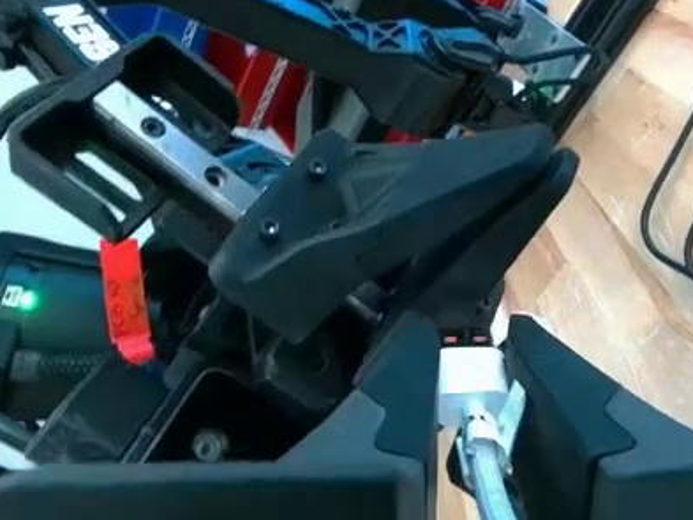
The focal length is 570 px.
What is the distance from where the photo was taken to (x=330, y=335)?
0.16 m

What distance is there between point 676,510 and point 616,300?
0.34 metres

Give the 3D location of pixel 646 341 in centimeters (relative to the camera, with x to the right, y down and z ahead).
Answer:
(17.6, 4.8, 31.7)

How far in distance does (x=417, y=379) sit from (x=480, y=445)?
18 mm

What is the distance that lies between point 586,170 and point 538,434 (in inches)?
15.43

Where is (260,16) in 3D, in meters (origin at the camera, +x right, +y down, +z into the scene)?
(-0.058, -0.166, 0.396)

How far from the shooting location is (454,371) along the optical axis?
0.09m

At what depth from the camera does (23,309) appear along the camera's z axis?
0.20 metres

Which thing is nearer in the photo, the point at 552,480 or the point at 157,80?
the point at 552,480

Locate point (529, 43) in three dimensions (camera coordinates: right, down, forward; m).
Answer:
(0.168, -0.199, 0.501)

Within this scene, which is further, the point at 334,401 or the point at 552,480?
the point at 334,401

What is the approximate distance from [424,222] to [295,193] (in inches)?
1.63

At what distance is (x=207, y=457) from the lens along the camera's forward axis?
0.497 ft

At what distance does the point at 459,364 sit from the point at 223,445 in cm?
8.4

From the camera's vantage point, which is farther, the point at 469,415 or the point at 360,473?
the point at 469,415

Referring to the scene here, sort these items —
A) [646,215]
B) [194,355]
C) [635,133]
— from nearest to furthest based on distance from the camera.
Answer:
[194,355] < [646,215] < [635,133]

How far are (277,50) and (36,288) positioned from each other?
265 mm

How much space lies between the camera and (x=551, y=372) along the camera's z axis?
0.254ft

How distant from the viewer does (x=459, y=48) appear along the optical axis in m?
0.43

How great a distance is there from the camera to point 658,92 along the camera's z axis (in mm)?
372

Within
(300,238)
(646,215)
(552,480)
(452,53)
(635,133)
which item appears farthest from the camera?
(452,53)

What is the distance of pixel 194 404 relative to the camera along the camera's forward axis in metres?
0.15

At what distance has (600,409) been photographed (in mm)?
66
